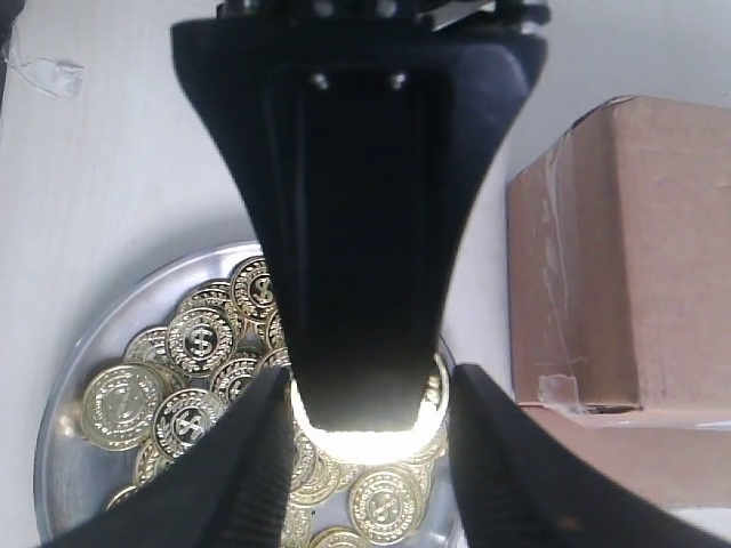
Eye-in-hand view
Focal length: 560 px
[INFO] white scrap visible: true
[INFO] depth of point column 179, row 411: 27 centimetres
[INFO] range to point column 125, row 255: 29 centimetres
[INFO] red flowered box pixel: no red flowered box in this image
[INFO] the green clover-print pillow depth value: not in this picture
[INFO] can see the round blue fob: false
